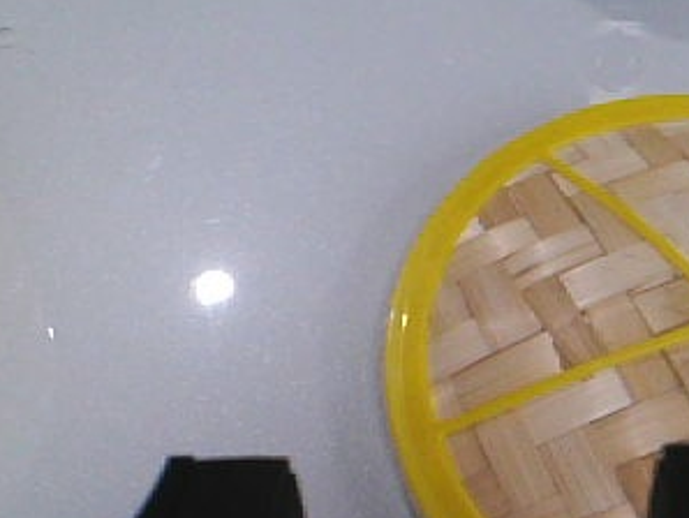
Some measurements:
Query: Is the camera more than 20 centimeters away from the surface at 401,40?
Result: yes
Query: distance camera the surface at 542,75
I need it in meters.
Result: Roughly 0.453 meters.
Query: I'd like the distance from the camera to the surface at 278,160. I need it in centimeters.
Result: Its depth is about 43.9 centimeters.
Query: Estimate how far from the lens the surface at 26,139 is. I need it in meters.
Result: It's 0.452 meters away.
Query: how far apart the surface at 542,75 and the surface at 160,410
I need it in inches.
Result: Approximately 7.8 inches.
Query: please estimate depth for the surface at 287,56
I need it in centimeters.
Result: Its depth is about 46.7 centimeters.
